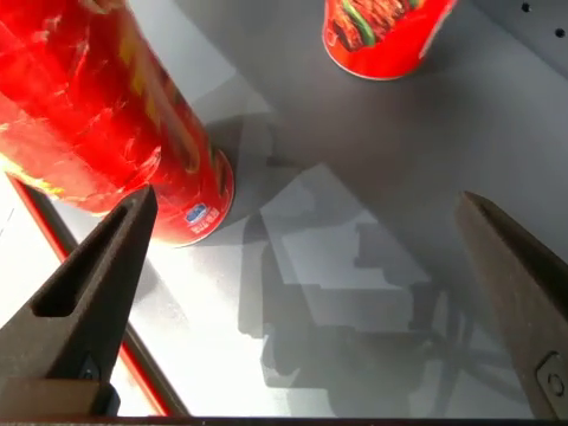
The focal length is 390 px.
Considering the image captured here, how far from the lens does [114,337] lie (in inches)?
3.50

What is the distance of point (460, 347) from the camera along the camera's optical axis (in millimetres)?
208

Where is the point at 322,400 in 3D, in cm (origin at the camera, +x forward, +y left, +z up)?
(20.1, -2.0, -9.8)

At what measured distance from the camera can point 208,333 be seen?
21.4 centimetres

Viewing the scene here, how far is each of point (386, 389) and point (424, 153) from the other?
0.461 ft

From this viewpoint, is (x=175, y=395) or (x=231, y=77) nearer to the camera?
(x=175, y=395)

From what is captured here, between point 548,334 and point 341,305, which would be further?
point 341,305

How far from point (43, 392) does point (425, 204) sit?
21.5cm

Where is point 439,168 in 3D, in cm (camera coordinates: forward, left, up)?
(23.9, -9.6, 2.7)

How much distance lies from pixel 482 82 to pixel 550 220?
0.099m

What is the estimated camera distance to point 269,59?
0.268m

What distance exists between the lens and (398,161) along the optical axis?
0.241 m

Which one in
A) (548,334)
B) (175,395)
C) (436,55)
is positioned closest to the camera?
(548,334)

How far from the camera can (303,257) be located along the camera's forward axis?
0.735ft

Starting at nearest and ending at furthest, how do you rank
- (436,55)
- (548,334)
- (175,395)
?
(548,334)
(175,395)
(436,55)

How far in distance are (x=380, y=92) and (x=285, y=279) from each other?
13.8 centimetres

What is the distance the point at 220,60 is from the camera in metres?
0.270

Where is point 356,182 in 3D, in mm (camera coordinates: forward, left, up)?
(237, -44, 18)

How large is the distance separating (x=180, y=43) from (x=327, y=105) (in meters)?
0.118

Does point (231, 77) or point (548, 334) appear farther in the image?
point (231, 77)

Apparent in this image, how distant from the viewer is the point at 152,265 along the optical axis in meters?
0.229

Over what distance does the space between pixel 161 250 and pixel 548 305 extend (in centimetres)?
20.0

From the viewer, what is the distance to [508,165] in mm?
239
